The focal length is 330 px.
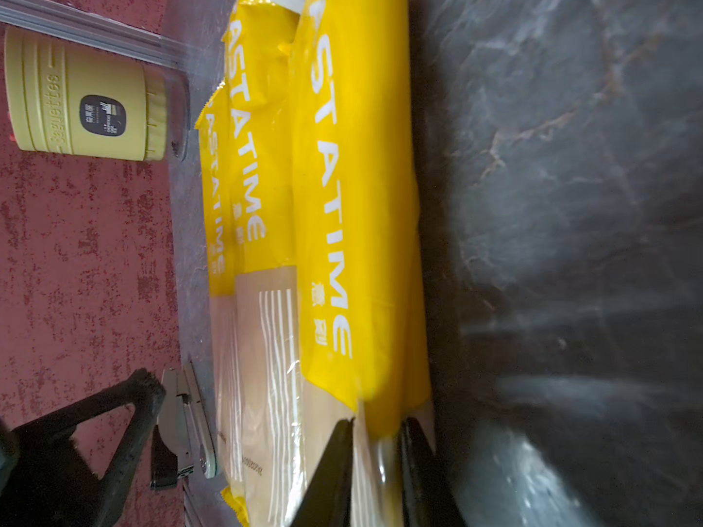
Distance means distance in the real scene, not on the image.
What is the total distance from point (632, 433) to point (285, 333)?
0.438 feet

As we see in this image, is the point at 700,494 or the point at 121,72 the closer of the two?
the point at 700,494

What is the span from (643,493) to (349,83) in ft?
0.396

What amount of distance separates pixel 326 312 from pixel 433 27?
0.325 ft

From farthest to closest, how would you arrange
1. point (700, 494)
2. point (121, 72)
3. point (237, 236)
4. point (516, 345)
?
point (121, 72)
point (237, 236)
point (516, 345)
point (700, 494)

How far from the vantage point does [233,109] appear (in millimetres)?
179

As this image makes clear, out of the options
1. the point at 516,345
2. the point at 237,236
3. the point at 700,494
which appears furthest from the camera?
the point at 237,236

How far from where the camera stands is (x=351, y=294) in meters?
0.099

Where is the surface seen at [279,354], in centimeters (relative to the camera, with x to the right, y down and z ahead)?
(-3.5, 4.2, 16.8)

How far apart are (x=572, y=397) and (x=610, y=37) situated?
0.265ft

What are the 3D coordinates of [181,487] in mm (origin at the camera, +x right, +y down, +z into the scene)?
(-288, 357, 589)

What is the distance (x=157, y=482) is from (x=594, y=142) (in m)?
0.458

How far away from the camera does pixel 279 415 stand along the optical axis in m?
0.169

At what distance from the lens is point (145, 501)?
559 mm

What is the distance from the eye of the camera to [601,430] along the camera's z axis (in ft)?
0.250

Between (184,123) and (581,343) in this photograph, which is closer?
(581,343)

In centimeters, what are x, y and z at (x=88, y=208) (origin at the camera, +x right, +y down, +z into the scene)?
(-42.6, -8.4, 55.7)

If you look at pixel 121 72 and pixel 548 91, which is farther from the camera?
pixel 121 72

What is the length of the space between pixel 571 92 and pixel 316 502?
0.105 m

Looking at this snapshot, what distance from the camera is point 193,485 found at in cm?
50.3

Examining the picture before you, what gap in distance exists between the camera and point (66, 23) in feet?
1.809

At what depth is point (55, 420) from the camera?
0.567 feet

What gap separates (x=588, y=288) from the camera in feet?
0.251
